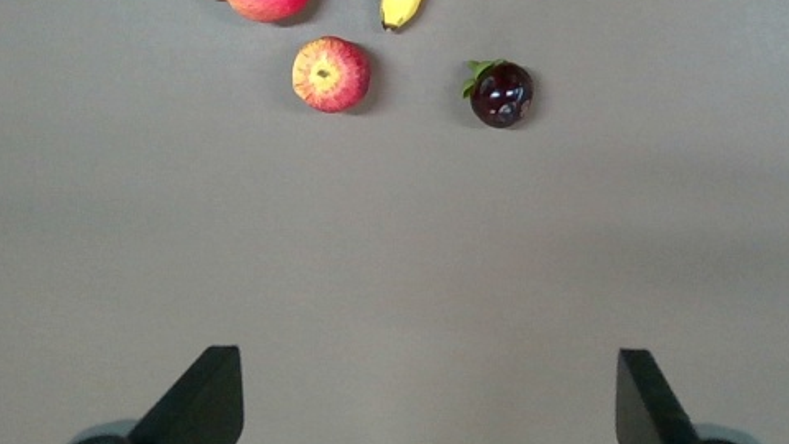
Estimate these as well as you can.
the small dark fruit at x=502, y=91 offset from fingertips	4 cm right, 7 cm up, 42 cm forward.
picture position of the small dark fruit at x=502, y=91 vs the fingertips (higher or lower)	Higher.
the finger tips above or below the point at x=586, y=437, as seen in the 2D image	Above.
